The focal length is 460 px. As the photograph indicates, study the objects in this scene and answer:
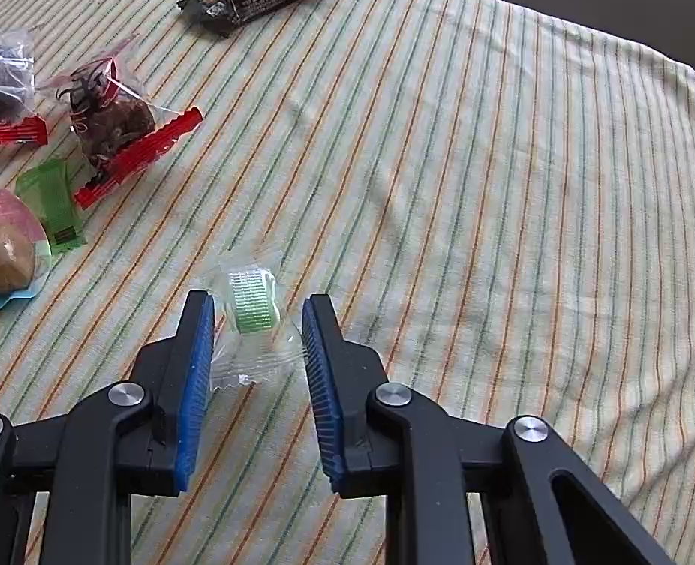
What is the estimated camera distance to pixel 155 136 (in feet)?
0.484

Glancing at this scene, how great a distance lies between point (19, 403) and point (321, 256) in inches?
4.53

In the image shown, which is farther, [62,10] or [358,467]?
[62,10]

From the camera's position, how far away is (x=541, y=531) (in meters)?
0.056

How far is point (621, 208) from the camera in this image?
0.179m

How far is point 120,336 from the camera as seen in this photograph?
0.137m

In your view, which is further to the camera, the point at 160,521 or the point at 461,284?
the point at 461,284

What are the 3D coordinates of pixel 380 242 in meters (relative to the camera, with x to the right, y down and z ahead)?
(0.012, -0.014, 0.162)

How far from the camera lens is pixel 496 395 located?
14.3 cm

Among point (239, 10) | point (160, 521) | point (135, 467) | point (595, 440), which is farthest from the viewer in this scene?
point (239, 10)

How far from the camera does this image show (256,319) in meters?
0.127

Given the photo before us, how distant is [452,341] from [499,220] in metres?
0.052

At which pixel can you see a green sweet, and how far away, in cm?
[251, 308], 12.6 cm

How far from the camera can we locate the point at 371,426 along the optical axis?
8.1 cm

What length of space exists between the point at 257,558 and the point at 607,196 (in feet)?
0.622

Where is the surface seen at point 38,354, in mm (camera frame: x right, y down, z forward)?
(-100, 29, 129)

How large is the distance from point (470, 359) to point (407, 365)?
21 millimetres

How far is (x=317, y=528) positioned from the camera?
12.1 cm
